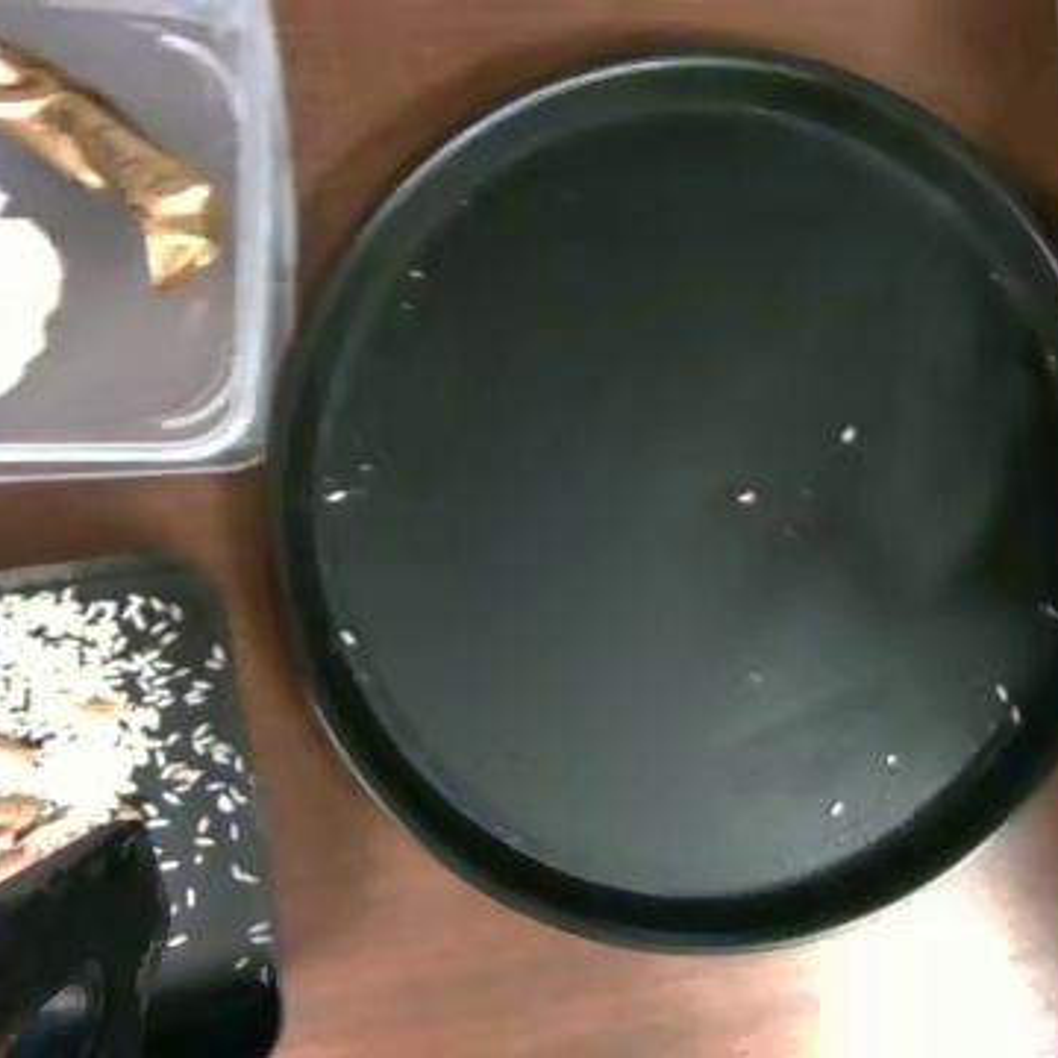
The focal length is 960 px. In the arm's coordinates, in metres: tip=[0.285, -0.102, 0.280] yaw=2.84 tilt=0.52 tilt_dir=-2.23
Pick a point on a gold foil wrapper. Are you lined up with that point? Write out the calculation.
Gold foil wrapper: at (77, 133)
Going straight down, the gripper lands at: (484, 634)
Error right in the image: about -0.144 m
Error up in the image: about 0.175 m
Image right, in the arm's axes = (cos(yaw), sin(yaw)) = (cos(2.84), sin(2.84)) = (-0.955, 0.297)
Image up, in the arm's axes = (-sin(yaw), cos(yaw)) = (-0.297, -0.955)
Move = error right * image right + error up * image up = -0.144 * (-0.955, 0.297) + 0.175 * (-0.297, -0.955) = (0.086, -0.210) m
Target = tip + move = (0.285, -0.102) + (0.086, -0.210) = (0.371, -0.312) m
Distance to move = sqrt(0.086^2 + (-0.210)^2) = 0.227 m
Lined up (within 0.02 m)? 0.227 >= 0.02, so no
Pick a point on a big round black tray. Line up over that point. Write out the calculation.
Big round black tray: at (703, 483)
Going straight down, the gripper lands at: (484, 634)
Error right in the image: about 0.090 m
Error up in the image: about 0.062 m
Image right, in the arm's axes = (cos(yaw), sin(yaw)) = (cos(2.84), sin(2.84)) = (-0.955, 0.297)
Image up, in the arm's axes = (-sin(yaw), cos(yaw)) = (-0.297, -0.955)
Move = error right * image right + error up * image up = 0.090 * (-0.955, 0.297) + 0.062 * (-0.297, -0.955) = (-0.104, -0.032) m
Target = tip + move = (0.285, -0.102) + (-0.104, -0.032) = (0.181, -0.134) m
Distance to move = sqrt((-0.104)^2 + (-0.032)^2) = 0.109 m
Lined up to begin with (within 0.02 m)? 0.109 >= 0.02, so no
